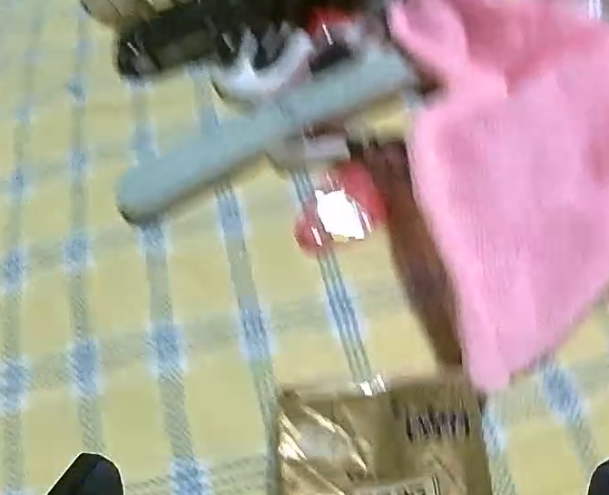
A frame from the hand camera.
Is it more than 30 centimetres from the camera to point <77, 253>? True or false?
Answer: False.
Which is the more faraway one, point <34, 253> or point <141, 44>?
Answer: Point <141, 44>.
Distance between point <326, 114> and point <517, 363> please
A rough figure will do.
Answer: 12 centimetres.
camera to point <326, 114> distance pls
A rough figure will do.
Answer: 21 centimetres.
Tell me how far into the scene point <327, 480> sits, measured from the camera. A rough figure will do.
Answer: 12 centimetres.
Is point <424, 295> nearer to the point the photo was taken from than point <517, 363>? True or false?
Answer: False.
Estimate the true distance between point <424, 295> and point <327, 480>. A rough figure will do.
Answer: 8 centimetres.
